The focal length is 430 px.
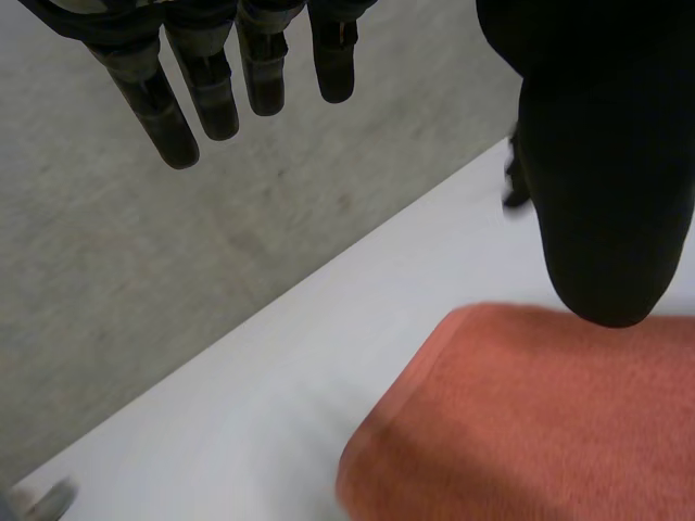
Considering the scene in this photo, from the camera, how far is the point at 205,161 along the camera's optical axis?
62.0cm

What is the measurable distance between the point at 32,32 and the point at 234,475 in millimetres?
559

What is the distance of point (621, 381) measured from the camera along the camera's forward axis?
264mm

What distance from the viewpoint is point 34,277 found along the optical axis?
53.5cm

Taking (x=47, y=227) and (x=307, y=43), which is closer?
(x=47, y=227)

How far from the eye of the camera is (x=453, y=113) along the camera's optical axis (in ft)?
2.727

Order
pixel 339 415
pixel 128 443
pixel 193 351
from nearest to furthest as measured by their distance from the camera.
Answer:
pixel 339 415
pixel 128 443
pixel 193 351

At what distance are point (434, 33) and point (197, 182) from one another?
523 millimetres

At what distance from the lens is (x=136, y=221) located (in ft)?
1.917

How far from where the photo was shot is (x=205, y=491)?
14.13 inches

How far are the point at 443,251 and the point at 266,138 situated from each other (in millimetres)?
327

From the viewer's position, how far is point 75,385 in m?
0.570

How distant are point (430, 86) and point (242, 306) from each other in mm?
530

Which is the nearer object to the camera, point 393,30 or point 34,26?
point 34,26

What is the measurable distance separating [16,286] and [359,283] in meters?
0.433

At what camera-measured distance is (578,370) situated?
282mm

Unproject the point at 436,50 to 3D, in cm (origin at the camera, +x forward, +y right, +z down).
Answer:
(79.6, 16.4, -40.2)

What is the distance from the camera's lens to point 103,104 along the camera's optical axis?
551 mm

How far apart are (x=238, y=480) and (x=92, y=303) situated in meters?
0.357

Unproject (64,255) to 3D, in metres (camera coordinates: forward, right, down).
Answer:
(0.548, -0.368, -0.011)

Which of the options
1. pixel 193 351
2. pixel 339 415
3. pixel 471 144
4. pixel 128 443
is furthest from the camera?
pixel 471 144

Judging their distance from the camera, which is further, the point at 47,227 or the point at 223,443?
the point at 47,227

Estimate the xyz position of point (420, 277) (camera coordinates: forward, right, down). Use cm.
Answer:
(51.0, 8.6, 1.6)
